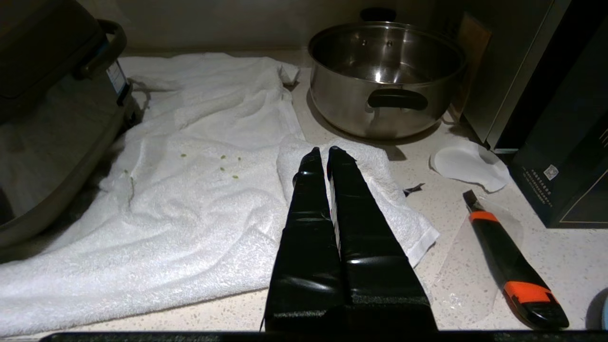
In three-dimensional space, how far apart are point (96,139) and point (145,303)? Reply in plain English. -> Straight line: 23.4 cm.
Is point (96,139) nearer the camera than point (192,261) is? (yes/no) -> No.
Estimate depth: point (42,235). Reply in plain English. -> Roughly 36.7 cm.
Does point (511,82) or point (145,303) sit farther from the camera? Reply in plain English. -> It would be point (511,82).
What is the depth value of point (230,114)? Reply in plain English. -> Approximately 54.1 cm.
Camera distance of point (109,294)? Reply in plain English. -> I'd estimate 31.2 cm.
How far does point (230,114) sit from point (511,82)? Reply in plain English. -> About 43.3 cm, straight-line.
